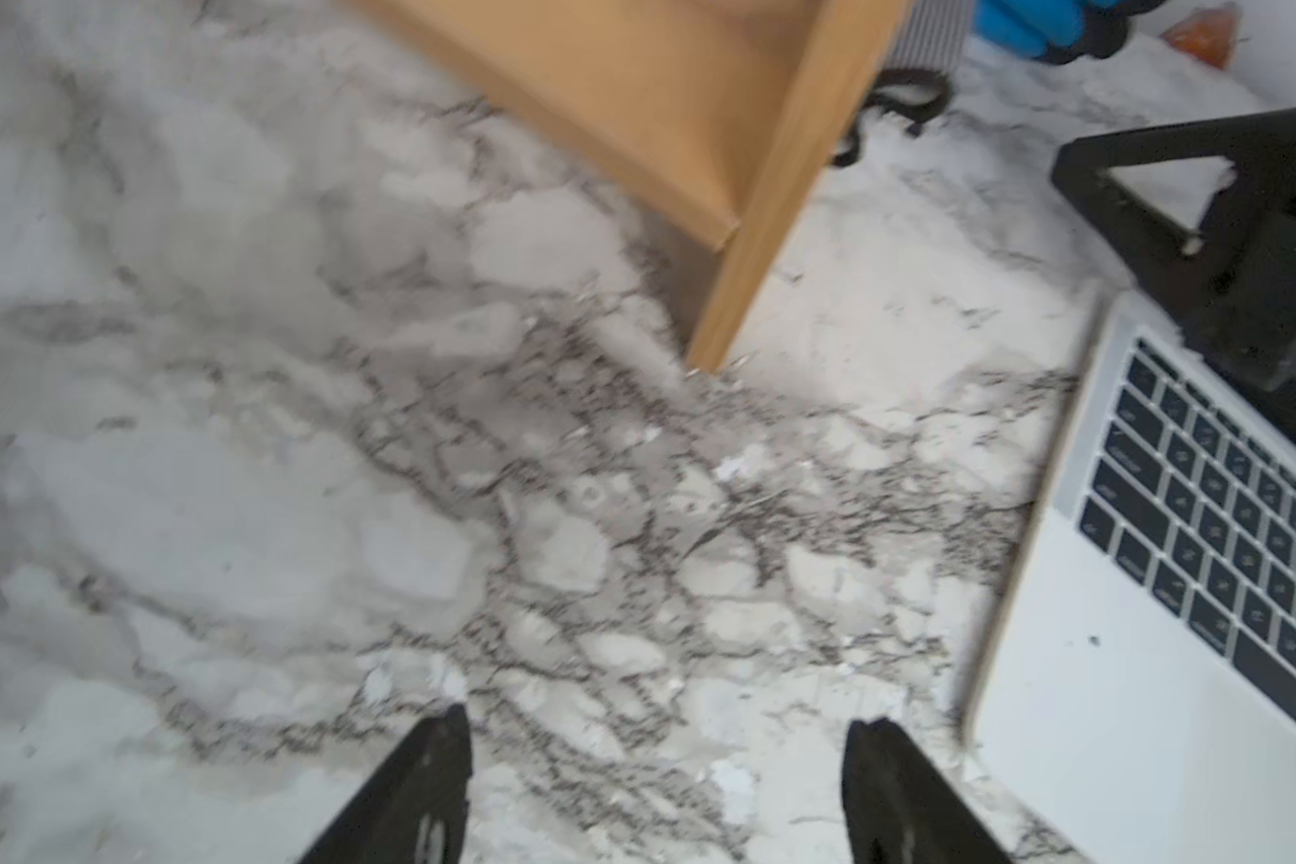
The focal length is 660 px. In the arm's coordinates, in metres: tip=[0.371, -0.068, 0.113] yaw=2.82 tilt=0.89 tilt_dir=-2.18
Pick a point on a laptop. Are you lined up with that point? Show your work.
Laptop: at (1280, 701)
Going straight down, the gripper lands at: (532, 702)
Offset right in the picture ≈ 0.297 m
Offset up in the picture ≈ -0.005 m
Picture right, in the arm's axes = (cos(yaw), sin(yaw)) = (cos(2.82), sin(2.82)) = (-0.949, 0.316)
Picture up, in the arm's axes = (-sin(yaw), cos(yaw)) = (-0.316, -0.949)
Move = offset right × picture right + offset up × picture up = 0.297 × (-0.949, 0.316) + (-0.005) × (-0.316, -0.949) = (-0.280, 0.099) m
New position = tip + move = (0.371, -0.068) + (-0.280, 0.099) = (0.091, 0.031) m
Length of the move = √((-0.280)² + 0.099²) = 0.297 m
Lined up (within 0.02 m)? 0.297 ≥ 0.02, so no
